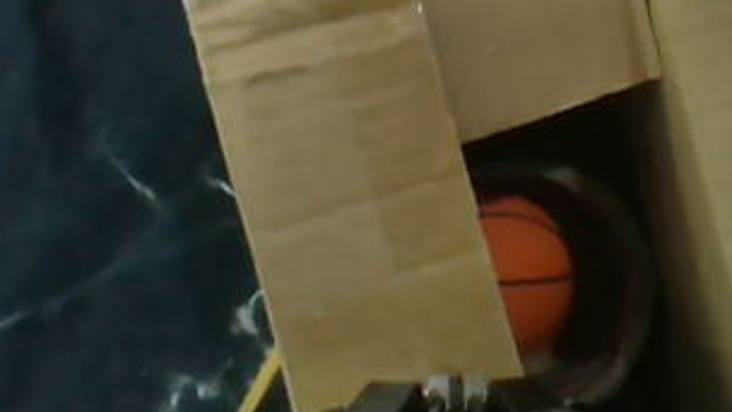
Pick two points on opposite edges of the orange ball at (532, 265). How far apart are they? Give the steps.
Real size ≈ 4.7 cm
Edges: (513, 198), (553, 337)
Size in pixels = √((553 − 513)² + (337 − 198)²) = 145 px
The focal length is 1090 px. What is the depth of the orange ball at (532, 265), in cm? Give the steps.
Depth = focal length × real size / size in pixels = 1090 × 4.7 / 145 = 35.3 cm
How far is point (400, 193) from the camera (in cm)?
25.2
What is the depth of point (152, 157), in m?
0.39
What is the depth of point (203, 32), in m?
0.26
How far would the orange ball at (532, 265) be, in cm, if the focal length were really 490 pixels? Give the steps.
Depth = focal length × real size / size in pixels = 490 × 4.7 / 145 = 15.9 cm
